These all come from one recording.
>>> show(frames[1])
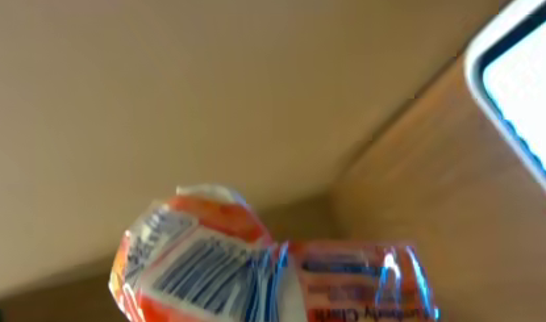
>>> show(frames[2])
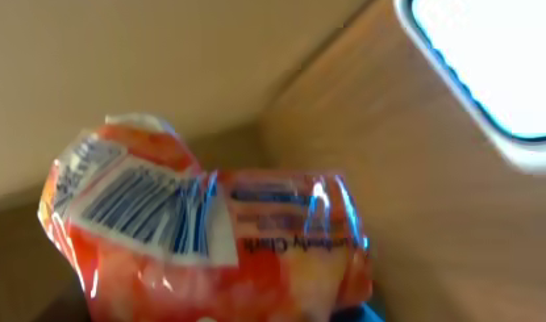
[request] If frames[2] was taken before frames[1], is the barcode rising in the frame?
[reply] no
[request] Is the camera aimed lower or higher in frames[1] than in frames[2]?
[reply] higher
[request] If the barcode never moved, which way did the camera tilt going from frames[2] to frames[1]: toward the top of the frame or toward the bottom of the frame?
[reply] toward the top of the frame
